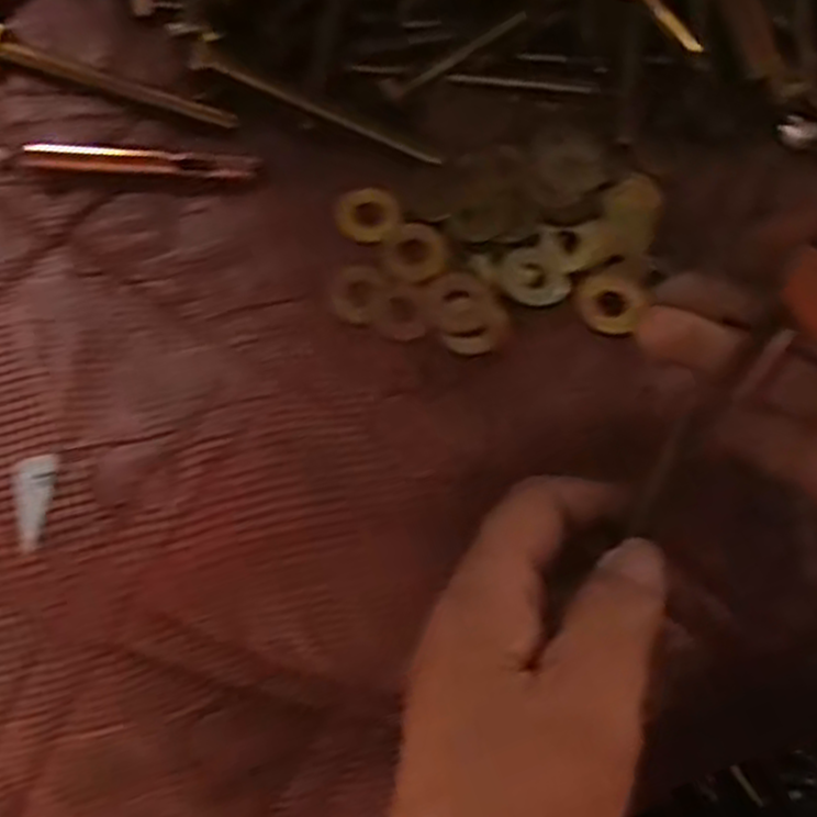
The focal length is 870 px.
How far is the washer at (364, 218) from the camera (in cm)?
32.2
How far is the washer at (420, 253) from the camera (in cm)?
31.6
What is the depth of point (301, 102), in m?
0.34
